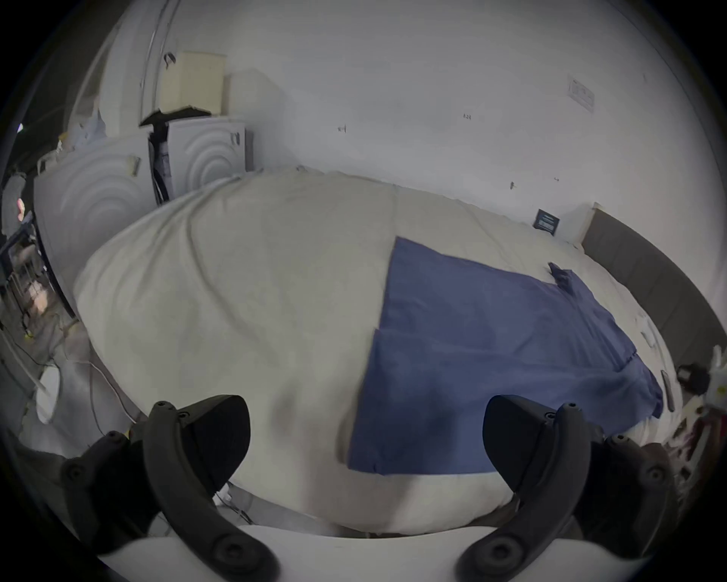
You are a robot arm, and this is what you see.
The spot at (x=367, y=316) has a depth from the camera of 26 cm.
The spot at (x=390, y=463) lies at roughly 14 cm from the camera.
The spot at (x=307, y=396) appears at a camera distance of 17 cm.
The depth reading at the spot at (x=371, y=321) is 26 cm.
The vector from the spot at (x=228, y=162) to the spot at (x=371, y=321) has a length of 129 cm.
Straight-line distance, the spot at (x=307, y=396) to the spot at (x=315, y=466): 6 cm.
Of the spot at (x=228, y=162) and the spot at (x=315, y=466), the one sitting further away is the spot at (x=228, y=162).
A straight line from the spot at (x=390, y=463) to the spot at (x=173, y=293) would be 34 cm long.
